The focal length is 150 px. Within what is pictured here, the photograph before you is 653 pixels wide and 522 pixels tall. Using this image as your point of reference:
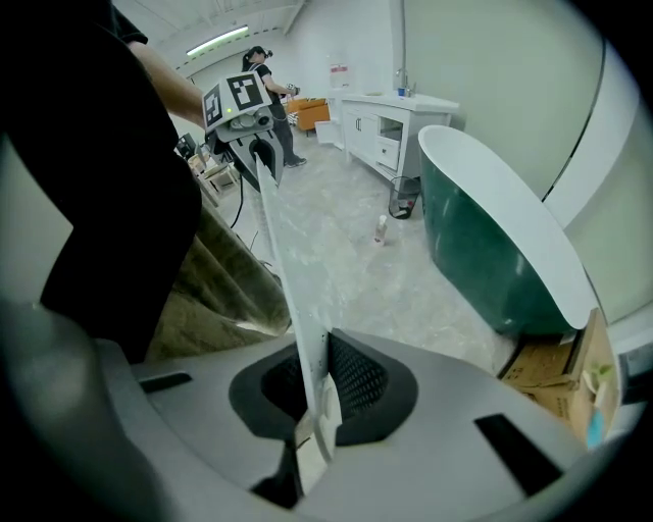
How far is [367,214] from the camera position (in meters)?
1.289

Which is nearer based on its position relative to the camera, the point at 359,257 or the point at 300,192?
the point at 359,257

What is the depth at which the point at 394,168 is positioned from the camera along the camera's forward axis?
43.42 inches

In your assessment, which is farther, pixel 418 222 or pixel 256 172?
pixel 418 222

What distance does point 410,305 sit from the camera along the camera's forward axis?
853mm

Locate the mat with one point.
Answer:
(289,270)

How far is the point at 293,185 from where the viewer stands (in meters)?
1.711

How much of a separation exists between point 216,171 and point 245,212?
713mm

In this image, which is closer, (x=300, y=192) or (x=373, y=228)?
(x=373, y=228)

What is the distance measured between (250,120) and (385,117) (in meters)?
1.257

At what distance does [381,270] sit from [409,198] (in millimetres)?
591

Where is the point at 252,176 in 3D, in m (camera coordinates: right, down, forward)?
(-0.123, -0.129, 0.224)

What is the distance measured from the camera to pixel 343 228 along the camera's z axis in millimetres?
1241

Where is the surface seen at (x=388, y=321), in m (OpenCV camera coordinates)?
(0.354, 0.388, 0.830)

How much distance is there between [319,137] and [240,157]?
261.2cm

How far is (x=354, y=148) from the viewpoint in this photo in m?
1.515

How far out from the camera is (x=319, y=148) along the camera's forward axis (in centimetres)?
221.9

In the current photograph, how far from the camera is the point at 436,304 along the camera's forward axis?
2.700 ft
